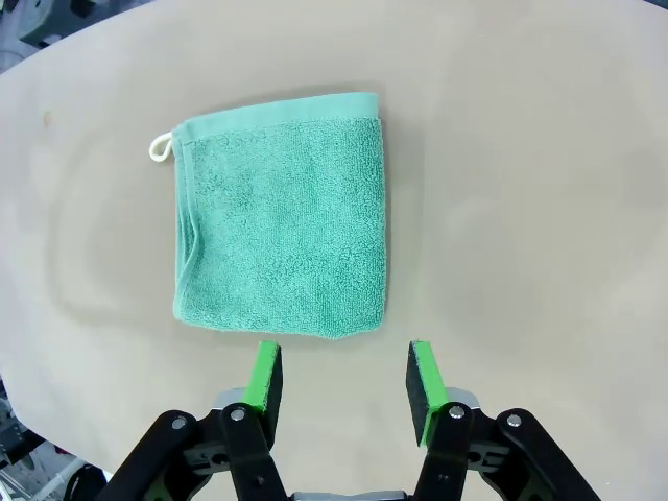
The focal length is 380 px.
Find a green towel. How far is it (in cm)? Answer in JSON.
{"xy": [282, 180], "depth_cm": 28.9}
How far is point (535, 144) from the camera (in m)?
0.249
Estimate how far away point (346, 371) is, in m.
0.316
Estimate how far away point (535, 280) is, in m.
0.268
